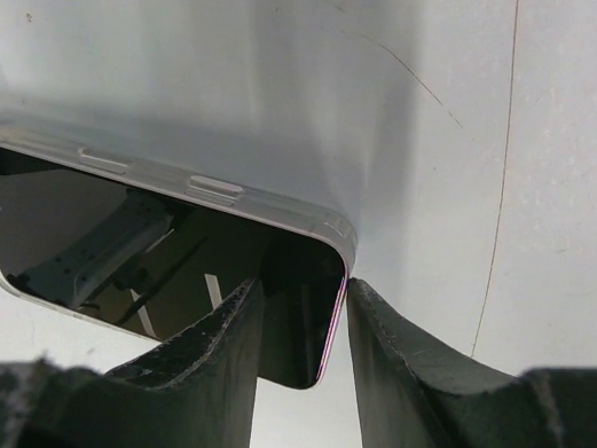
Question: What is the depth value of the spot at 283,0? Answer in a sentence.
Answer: From where the picture was taken, the spot at 283,0 is about 13.9 centimetres away.

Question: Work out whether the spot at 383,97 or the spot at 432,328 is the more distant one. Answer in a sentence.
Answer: As for the spot at 383,97 and the spot at 432,328, the farther away is the spot at 432,328.

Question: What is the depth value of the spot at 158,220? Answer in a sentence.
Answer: From the lens, the spot at 158,220 is about 16.5 centimetres away.

